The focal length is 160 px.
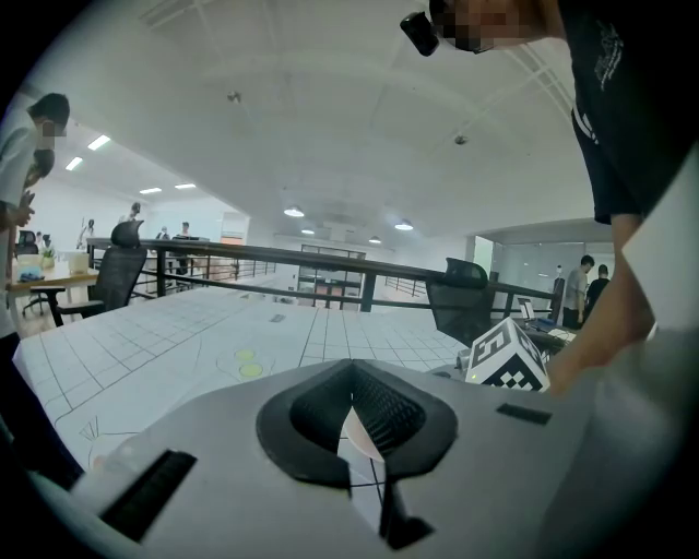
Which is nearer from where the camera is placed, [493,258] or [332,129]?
[332,129]

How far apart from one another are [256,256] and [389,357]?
81.8cm

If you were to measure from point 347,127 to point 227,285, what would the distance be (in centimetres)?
322.6

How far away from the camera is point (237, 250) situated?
80.0cm

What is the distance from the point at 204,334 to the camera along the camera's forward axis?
0.35 meters

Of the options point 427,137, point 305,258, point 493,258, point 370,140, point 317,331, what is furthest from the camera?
point 493,258

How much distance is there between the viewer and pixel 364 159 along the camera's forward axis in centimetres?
317.7

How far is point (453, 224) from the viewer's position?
3776 mm

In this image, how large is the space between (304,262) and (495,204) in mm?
4049

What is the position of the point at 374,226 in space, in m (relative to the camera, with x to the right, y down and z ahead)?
(0.819, -1.814, 5.596)

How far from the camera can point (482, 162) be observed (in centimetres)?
239.6

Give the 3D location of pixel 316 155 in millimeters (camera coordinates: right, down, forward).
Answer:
(-774, -2756, 3158)

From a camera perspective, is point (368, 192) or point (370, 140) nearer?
point (370, 140)

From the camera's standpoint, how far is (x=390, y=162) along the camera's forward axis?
3133 mm

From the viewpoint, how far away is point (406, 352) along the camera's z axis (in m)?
0.45

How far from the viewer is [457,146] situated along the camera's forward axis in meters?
2.28

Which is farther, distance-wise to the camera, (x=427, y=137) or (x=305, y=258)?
(x=427, y=137)

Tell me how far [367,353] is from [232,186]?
440.6cm

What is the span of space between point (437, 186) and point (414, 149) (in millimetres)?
1369

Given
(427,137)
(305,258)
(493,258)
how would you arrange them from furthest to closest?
(493,258) > (427,137) > (305,258)

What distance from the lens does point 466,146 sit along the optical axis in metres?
2.19

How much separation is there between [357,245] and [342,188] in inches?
94.98

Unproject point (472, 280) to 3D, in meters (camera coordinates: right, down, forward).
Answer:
(0.745, 0.012, 0.876)
